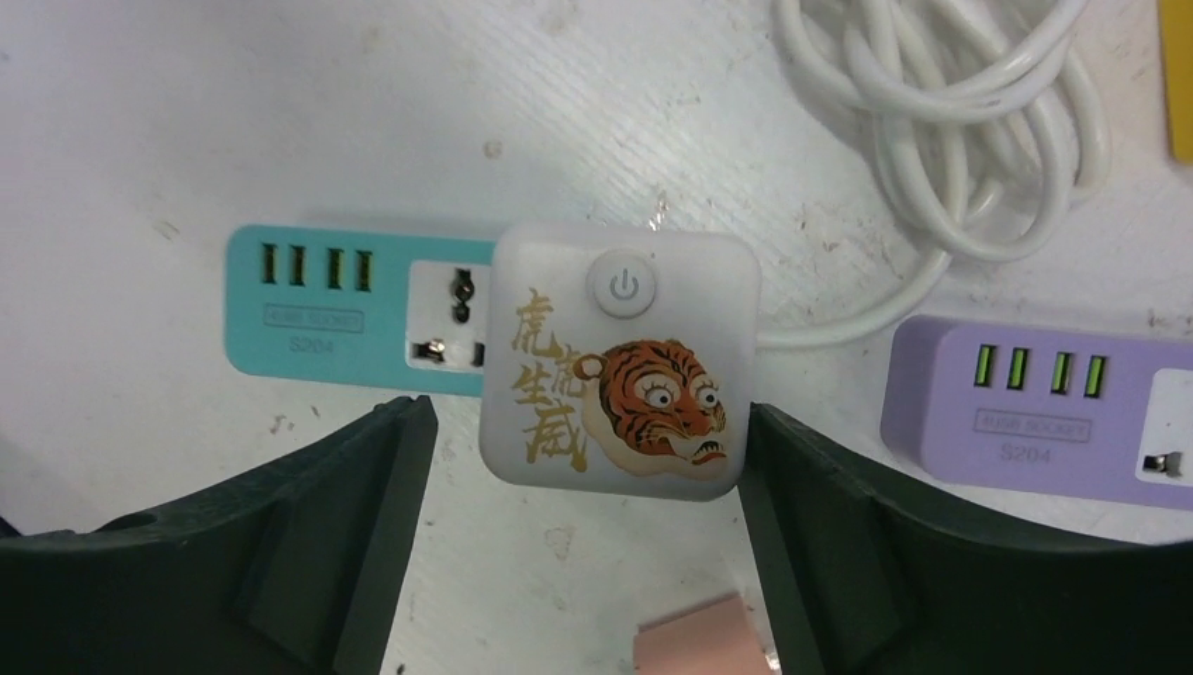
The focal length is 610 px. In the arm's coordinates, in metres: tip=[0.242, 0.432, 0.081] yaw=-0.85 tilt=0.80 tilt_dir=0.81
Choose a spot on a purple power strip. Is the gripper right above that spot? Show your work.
Purple power strip: pixel (1024, 408)
Spot straight below the gripper: (579, 411)
Gap right in the image ≈ 0.127 m
Gap up in the image ≈ -0.005 m
Image right, in the arm's axes = (cos(yaw), sin(yaw)) = (cos(-0.85), sin(-0.85)) = (0.660, -0.751)
Image up, in the arm's axes = (-sin(yaw), cos(yaw)) = (0.751, 0.660)
Move = gap right × image right + gap up × image up = 0.127 × (0.660, -0.751) + (-0.005) × (0.751, 0.660) = (0.080, -0.099) m
New position = tip + move = (0.242, 0.432) + (0.080, -0.099) = (0.322, 0.333) m
Length of the move = √(0.080² + (-0.099)²) = 0.127 m
Lined up (within 0.02 m)? 0.127 ≥ 0.02, so no
